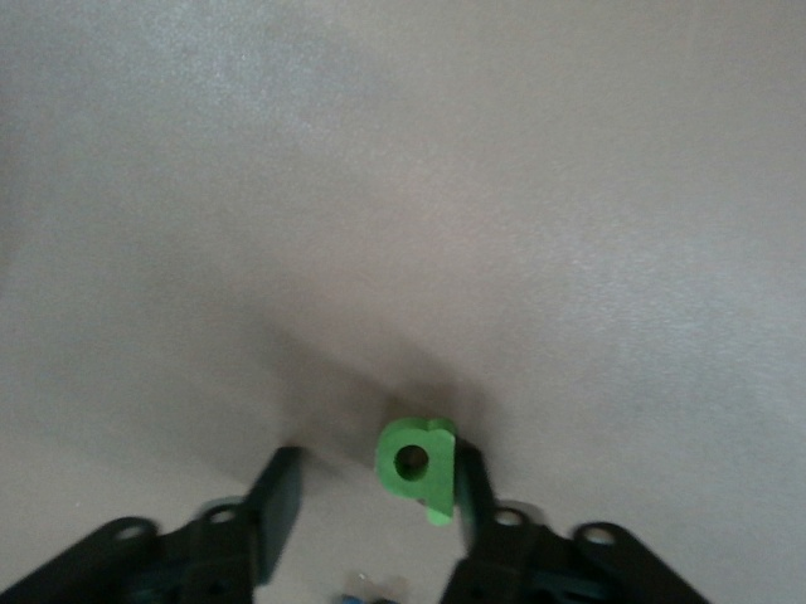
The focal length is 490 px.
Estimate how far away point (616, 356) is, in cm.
14.5
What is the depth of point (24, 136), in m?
0.137
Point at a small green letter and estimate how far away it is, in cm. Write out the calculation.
Location: (416, 446)
Edge pixels: (376, 470), (453, 471)
Apparent size = √((453 − 376)² + (471 − 470)²) = 77 px
Real size ≈ 2.3 cm
Distance from the camera = focal length × real size / apparent size = 490 × 2.3 / 77 = 14.6 cm
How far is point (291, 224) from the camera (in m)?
0.140
